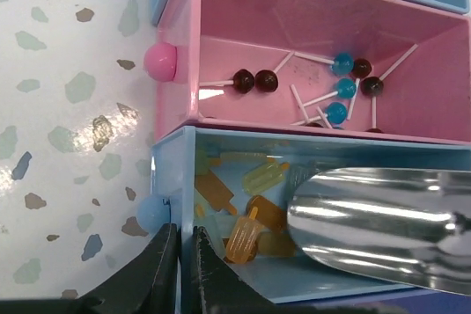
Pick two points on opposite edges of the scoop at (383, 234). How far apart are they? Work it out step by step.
True size ≈ 5.5 cm
Edges: (382, 278), (386, 169)
Apparent size = √((386 - 382)² + (278 - 169)²) = 109 px
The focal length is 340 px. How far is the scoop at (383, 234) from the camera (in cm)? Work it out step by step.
Depth = focal length · true size / apparent size = 340 · 5.5 / 109 = 17.2 cm
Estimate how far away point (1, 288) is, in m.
0.178
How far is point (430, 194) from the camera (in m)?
0.164
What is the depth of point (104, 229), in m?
0.195
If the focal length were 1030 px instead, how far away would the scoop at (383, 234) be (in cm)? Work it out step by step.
Depth = focal length · true size / apparent size = 1030 · 5.5 / 109 = 52.0 cm
